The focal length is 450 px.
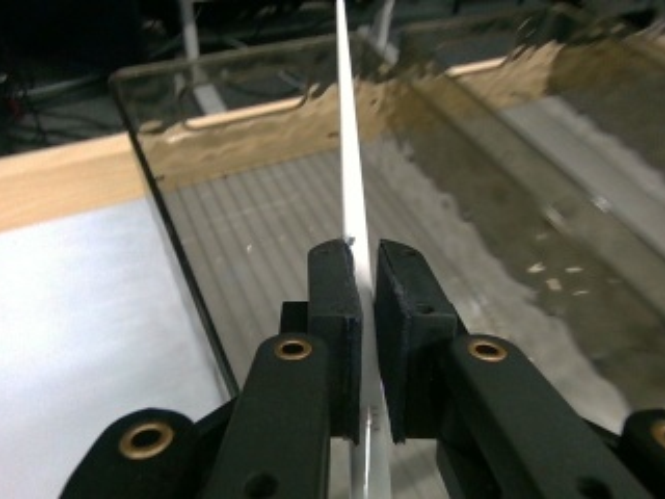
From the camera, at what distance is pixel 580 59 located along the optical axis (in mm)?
355

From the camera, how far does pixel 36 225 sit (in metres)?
0.257

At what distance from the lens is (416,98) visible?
29.1 centimetres

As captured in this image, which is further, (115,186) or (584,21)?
(584,21)

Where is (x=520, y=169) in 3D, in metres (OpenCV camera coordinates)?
(0.100, -0.043, 0.242)

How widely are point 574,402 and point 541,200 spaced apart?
0.336ft

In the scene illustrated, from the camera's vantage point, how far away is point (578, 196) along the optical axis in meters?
0.215

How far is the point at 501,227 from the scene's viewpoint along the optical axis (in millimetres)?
238

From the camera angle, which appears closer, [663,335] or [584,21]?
[663,335]

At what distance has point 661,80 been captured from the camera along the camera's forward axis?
30.7 centimetres

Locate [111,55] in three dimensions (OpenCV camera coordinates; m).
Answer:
(-0.620, -0.544, 1.241)

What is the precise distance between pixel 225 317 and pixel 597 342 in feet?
0.620

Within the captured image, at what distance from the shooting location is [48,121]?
1.255 metres

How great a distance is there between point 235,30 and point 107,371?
1.779m

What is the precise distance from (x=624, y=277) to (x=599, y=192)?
0.152 metres

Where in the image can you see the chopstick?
(348, 134)

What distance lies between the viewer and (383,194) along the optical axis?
0.303 m

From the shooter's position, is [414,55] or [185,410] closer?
[185,410]
